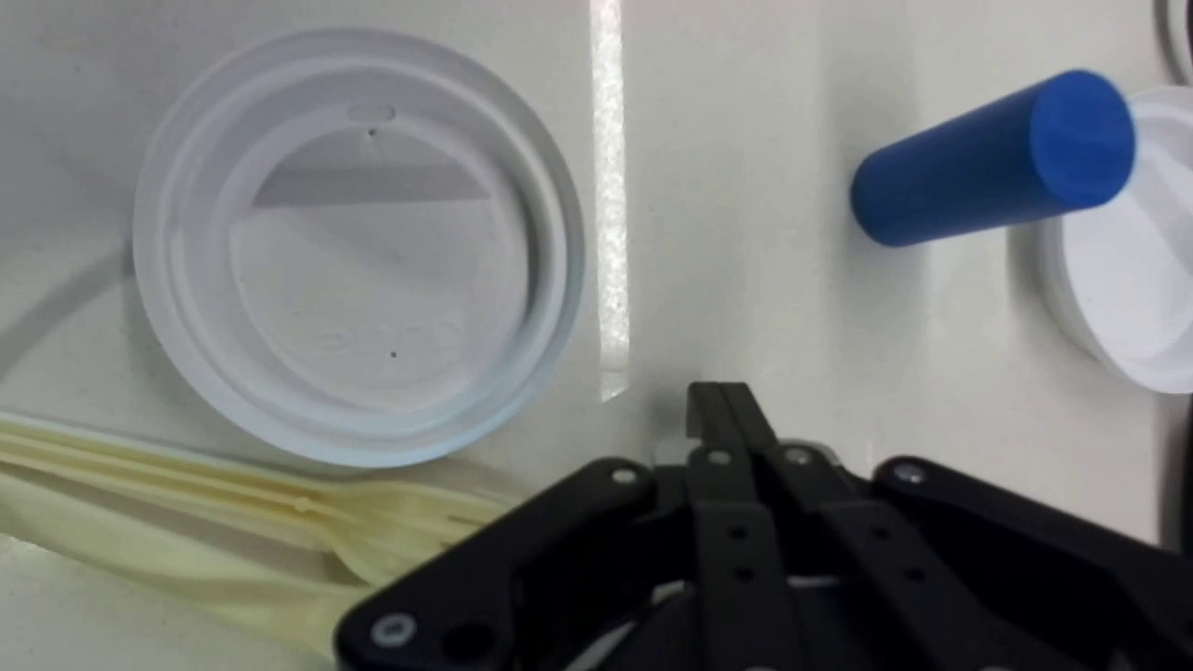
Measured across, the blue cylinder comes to 28 millimetres.
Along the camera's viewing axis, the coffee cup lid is 165 millimetres out.
